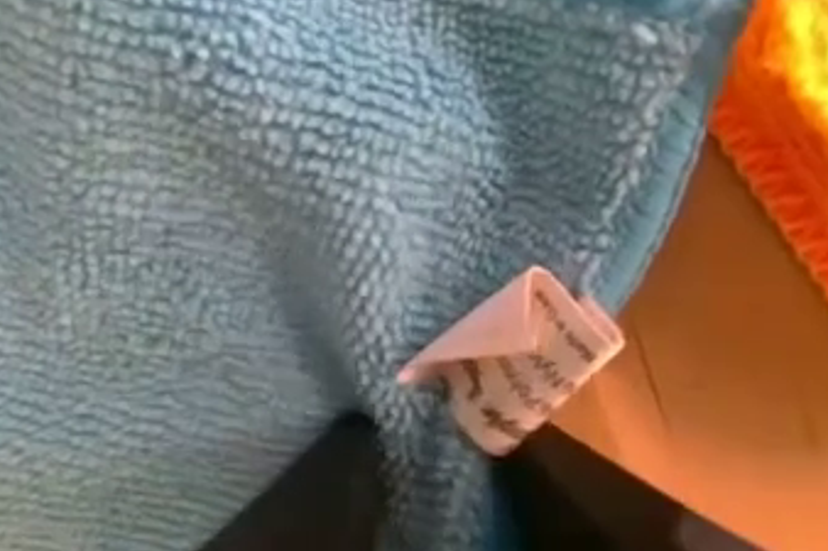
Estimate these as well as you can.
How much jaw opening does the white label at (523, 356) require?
0.020 m

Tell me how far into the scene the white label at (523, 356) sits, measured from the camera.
0.091 m

